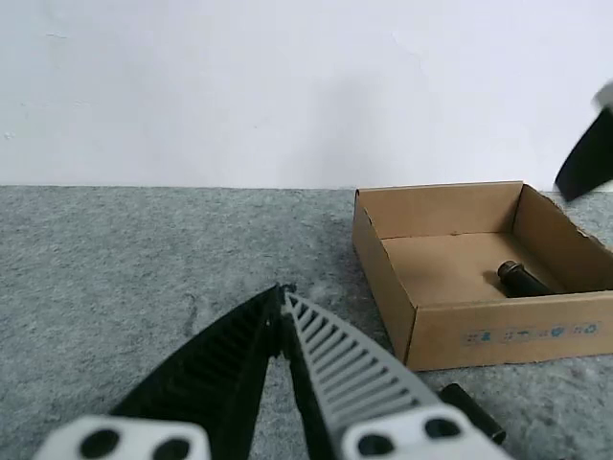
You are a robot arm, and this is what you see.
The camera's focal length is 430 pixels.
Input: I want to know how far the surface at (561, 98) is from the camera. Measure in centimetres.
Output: 41.9
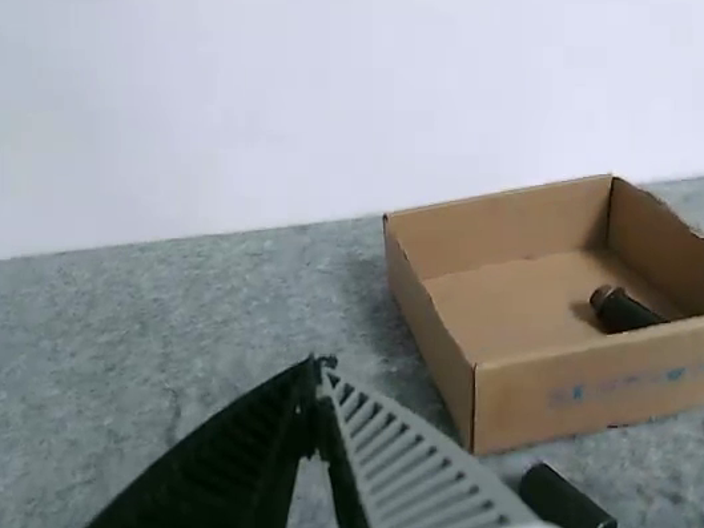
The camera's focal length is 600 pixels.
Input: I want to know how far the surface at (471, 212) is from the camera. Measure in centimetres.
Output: 36.2
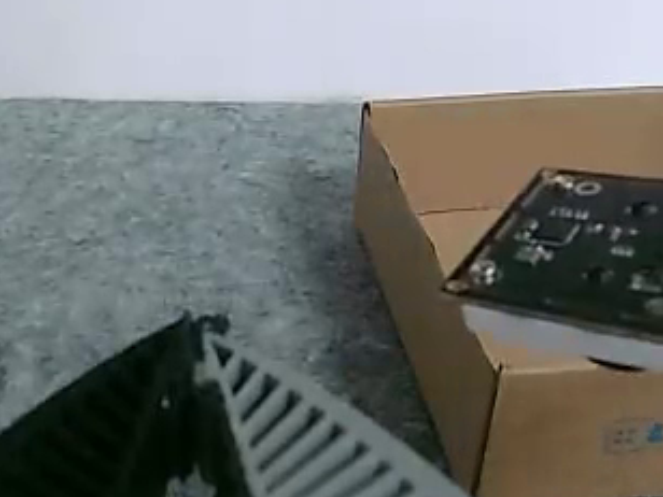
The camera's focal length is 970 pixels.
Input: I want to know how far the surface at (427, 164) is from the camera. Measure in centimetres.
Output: 37.0
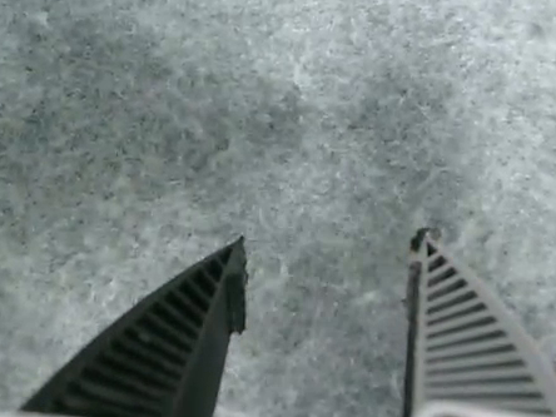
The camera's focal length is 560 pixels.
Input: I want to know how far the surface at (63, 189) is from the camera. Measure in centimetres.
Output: 17.3
